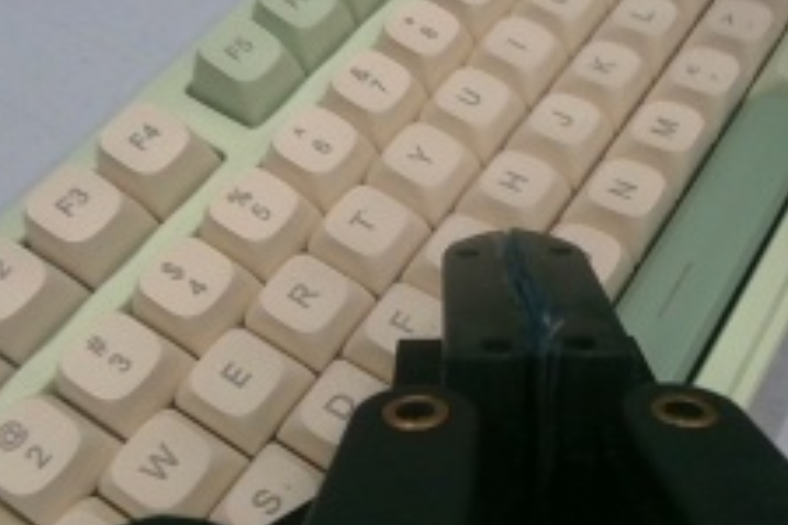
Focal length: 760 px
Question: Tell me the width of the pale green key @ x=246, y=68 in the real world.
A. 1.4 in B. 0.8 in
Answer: B

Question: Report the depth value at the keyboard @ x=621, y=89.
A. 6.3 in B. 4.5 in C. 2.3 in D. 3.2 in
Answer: A

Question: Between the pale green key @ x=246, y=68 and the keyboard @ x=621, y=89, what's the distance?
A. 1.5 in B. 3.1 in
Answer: B

